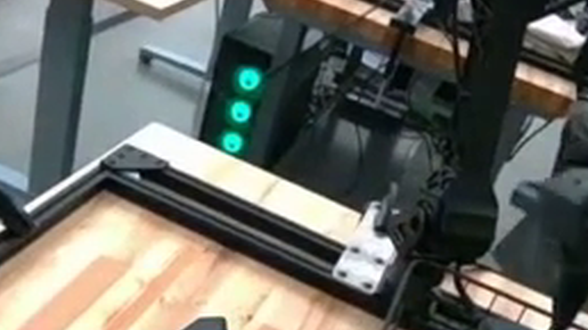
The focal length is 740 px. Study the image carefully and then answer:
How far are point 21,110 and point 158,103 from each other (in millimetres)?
551

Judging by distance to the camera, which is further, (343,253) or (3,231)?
(343,253)

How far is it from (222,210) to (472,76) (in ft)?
1.13

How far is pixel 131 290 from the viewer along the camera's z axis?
2.392 feet

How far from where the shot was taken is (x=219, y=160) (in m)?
1.00

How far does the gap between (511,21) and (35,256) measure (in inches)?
20.06

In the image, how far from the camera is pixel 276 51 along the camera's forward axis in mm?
2300

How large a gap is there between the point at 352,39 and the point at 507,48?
1.18 metres

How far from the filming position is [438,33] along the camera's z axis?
74.25 inches

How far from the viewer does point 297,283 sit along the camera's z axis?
2.659 ft

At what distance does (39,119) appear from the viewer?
2.06 m

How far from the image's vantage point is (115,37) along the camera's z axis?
11.708 ft

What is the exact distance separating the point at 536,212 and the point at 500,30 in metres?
0.21

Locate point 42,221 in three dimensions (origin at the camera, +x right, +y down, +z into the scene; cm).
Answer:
(-26.2, 6.0, 76.5)

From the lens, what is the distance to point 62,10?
1896 millimetres

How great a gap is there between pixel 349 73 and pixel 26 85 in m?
1.29

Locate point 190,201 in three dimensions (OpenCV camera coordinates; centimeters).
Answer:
(-12.4, 4.5, 88.5)

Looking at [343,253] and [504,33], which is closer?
[504,33]

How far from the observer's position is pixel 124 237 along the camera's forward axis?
0.80 meters

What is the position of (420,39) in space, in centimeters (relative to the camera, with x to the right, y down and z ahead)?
(30.3, -29.7, 179.8)
